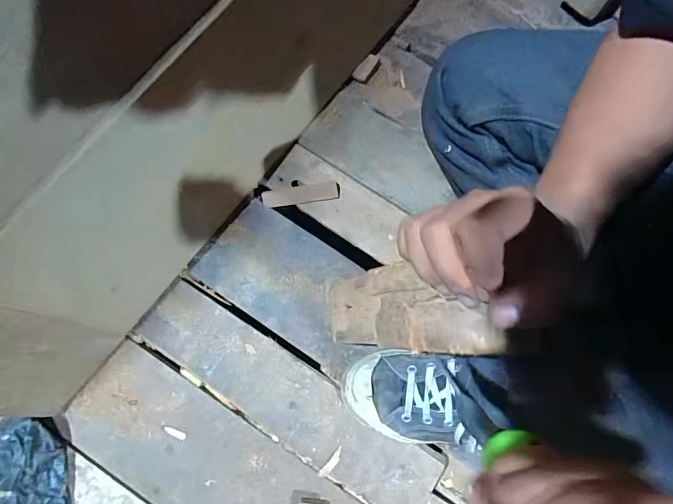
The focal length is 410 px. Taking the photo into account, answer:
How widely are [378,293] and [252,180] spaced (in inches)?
10.19

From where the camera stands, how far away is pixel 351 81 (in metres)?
0.567

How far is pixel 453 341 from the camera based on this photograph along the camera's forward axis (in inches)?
10.18

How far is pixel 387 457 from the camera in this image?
47.4cm

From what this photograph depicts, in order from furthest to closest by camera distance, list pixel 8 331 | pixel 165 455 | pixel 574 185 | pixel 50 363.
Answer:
pixel 165 455, pixel 50 363, pixel 8 331, pixel 574 185

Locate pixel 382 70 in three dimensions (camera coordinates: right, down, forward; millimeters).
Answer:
(64, -253, 572)

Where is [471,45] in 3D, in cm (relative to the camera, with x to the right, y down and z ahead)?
(13.6, -20.8, 41.0)

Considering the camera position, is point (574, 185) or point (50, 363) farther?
point (50, 363)

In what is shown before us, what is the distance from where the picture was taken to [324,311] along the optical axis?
1.670ft

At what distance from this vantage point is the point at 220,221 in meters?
0.510

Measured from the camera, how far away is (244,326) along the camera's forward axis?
50.3cm

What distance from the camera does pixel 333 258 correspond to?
52.4 centimetres

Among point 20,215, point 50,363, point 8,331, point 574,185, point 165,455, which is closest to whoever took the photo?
point 574,185

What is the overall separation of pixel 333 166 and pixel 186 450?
1.264ft

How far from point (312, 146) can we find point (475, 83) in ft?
0.727

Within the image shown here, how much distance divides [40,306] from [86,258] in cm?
5.7

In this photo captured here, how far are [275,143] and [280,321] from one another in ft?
0.728

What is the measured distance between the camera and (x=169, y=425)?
0.475m

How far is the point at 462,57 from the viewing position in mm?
404

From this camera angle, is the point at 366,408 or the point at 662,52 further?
the point at 366,408

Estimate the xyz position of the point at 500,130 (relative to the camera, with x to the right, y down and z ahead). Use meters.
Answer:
(0.155, -0.115, 0.387)

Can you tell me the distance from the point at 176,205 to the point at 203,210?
0.146 feet

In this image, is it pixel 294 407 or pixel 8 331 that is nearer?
pixel 8 331
